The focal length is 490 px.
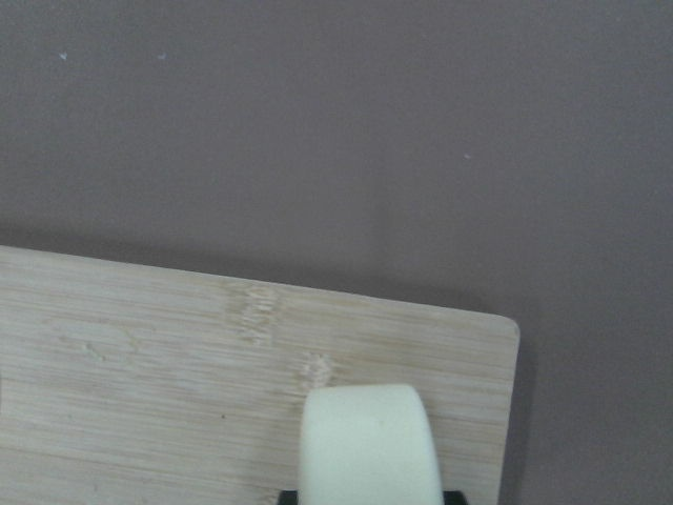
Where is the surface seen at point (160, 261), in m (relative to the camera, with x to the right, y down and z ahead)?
(-0.064, 0.002, 0.177)

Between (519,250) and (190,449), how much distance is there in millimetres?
131

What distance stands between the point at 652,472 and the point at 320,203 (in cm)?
15.3

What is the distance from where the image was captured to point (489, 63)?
0.575ft

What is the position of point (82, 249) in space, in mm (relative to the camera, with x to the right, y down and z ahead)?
(-92, -2, 177)

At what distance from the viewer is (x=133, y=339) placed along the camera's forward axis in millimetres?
159

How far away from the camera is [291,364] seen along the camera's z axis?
158mm

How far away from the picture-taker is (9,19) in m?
0.18

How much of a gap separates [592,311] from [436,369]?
0.207 ft

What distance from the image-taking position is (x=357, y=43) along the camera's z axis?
0.18 metres

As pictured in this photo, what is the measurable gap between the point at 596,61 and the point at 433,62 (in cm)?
5.8

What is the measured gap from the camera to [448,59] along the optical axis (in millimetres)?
176

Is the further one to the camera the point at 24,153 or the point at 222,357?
the point at 24,153

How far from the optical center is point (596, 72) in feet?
0.57

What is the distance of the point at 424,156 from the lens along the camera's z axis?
0.18 m

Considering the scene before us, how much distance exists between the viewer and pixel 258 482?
15.8cm

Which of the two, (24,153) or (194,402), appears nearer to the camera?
(194,402)

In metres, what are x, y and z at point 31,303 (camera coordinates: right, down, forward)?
(-0.101, 0.016, 0.160)

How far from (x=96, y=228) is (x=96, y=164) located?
24mm

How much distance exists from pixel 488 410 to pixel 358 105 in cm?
11.4
